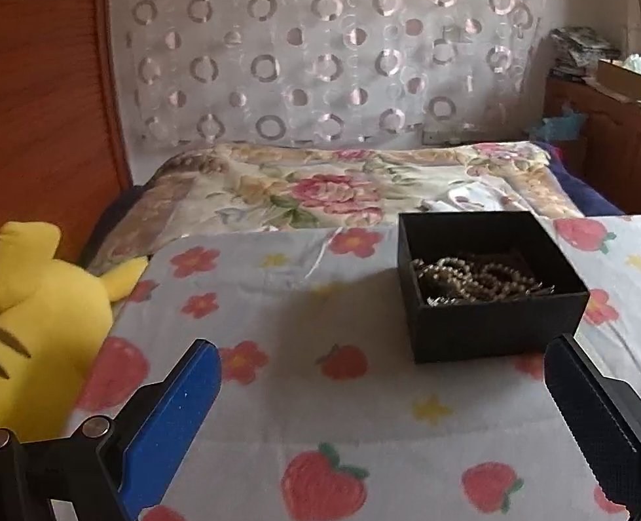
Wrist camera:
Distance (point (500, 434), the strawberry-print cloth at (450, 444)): 1.3 in.
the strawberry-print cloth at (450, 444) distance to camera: 8.7 in.
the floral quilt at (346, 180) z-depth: 49.0 in.
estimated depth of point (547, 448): 8.1 in.
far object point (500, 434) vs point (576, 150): Point (576, 150).
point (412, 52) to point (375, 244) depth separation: 56.8 in.
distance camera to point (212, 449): 9.2 in.
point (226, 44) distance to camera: 71.6 in.
